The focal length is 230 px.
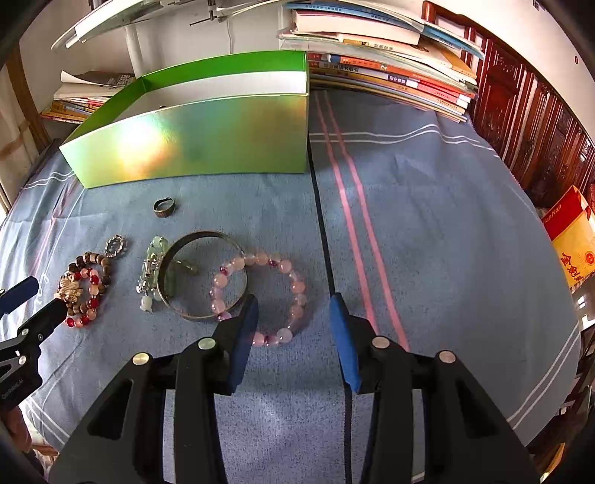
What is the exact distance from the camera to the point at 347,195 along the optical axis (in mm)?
174

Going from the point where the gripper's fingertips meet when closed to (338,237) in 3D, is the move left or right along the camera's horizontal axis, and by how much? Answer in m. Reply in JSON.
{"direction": "right", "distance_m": 0.029}

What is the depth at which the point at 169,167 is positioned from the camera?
0.590ft

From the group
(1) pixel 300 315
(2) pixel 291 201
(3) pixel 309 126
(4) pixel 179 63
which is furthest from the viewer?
(4) pixel 179 63

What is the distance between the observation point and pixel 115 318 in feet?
0.39

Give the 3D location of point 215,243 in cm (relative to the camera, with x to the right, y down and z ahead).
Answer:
(-5.5, 0.1, 15.3)

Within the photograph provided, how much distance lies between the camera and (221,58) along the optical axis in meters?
0.24

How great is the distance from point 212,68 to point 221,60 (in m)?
0.02

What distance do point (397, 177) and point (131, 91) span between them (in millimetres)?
393

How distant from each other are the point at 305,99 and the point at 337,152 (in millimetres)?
82

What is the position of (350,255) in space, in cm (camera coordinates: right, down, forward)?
(3.7, 0.9, 14.7)

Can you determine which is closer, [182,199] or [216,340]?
[216,340]

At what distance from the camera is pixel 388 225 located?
0.16 metres

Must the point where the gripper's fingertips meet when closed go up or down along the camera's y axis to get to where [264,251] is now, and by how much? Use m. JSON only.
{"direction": "up", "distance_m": 0.030}

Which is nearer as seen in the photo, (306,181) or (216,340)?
(216,340)

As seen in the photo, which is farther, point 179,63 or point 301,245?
point 179,63

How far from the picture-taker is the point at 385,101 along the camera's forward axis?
27.0 cm

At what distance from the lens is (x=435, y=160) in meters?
0.20

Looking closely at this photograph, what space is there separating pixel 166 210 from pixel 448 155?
299 millimetres

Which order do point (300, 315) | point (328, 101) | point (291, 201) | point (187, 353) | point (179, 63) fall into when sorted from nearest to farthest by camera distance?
point (187, 353) < point (300, 315) < point (291, 201) < point (328, 101) < point (179, 63)

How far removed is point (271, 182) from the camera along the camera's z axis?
7.26 inches

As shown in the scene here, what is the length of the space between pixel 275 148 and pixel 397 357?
159mm

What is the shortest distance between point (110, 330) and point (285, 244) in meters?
0.14

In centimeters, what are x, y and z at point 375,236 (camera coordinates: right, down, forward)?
(5.7, -0.4, 15.4)

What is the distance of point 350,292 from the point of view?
5.23 inches

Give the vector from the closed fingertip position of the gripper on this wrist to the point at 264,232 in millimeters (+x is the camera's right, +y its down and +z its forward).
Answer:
(-22, -43, 28)

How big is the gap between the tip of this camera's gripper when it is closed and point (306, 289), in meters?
0.01
